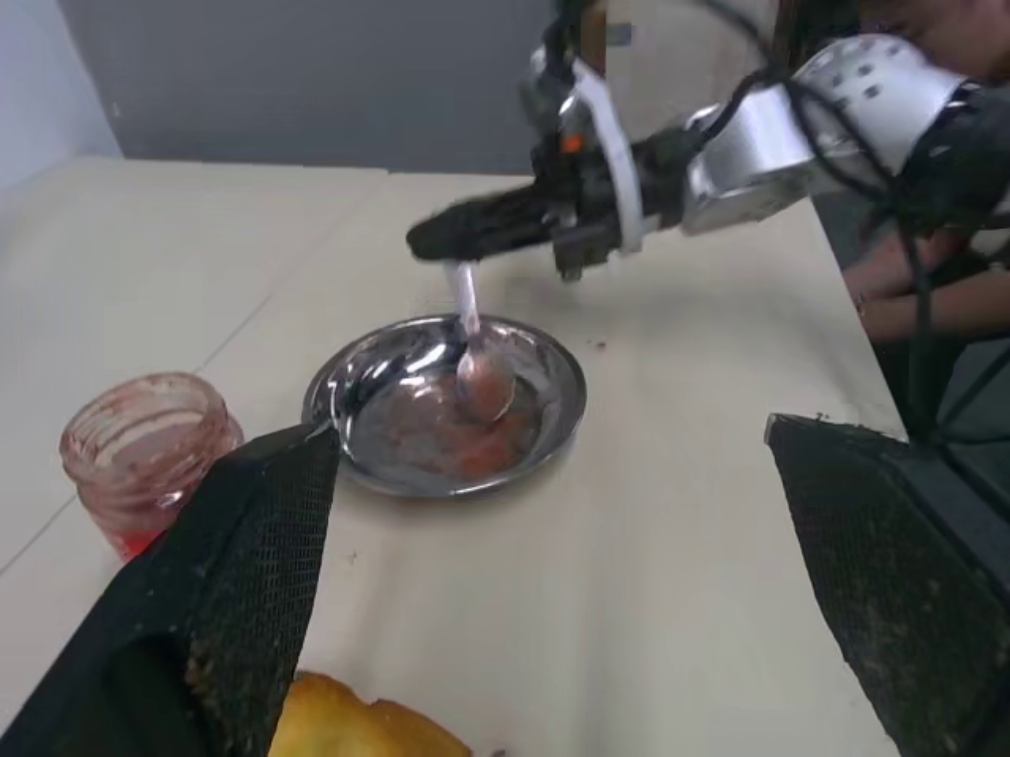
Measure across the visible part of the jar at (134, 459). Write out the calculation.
Actual span ≈ 6.1 cm
Opposite edges: (83, 507), (212, 386)
Span in the image = √((212 − 83)² + (507 − 386)²) = 177 px
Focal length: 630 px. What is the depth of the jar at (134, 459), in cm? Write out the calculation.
Distance from the camera = focal length × actual span ÷ span in the image = 630 × 6.1 ÷ 177 = 21.7 cm
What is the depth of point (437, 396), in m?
0.34
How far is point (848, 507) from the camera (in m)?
0.08
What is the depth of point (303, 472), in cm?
8.5
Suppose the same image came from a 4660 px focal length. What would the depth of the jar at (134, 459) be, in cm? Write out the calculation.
Distance from the camera = focal length × actual span ÷ span in the image = 4660 × 6.1 ÷ 177 = 160.6 cm
